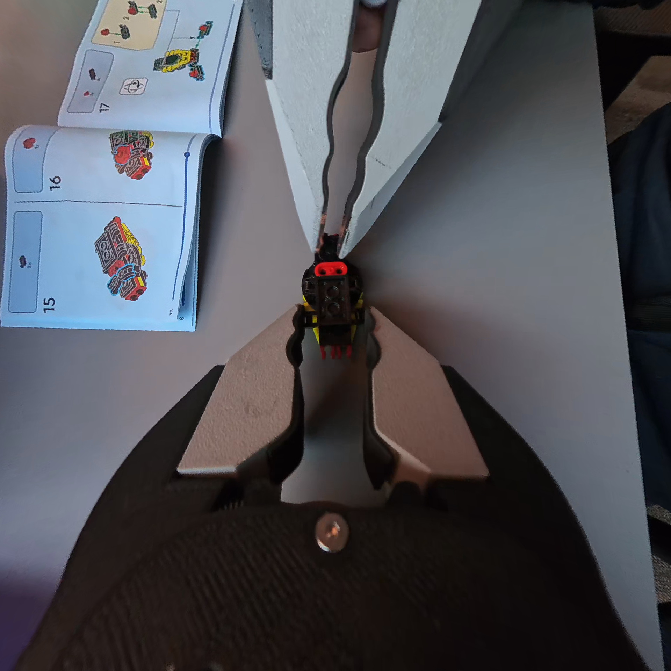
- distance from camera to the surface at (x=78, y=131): 157 mm
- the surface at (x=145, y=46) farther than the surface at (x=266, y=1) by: 113 mm
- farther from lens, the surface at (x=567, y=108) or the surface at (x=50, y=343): the surface at (x=567, y=108)
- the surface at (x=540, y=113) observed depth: 191 mm
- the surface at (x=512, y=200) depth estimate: 175 mm
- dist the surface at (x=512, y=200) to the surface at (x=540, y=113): 74 mm
